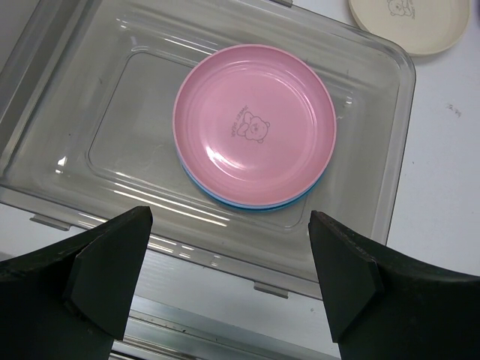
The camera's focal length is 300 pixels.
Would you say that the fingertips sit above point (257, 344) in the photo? Yes.
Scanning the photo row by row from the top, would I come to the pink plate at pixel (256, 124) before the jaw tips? Yes.
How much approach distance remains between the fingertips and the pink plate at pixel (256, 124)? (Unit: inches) Around 7.9 inches forward.
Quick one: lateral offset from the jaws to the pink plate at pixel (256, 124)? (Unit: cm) For the pink plate at pixel (256, 124): 2.4 centimeters right.
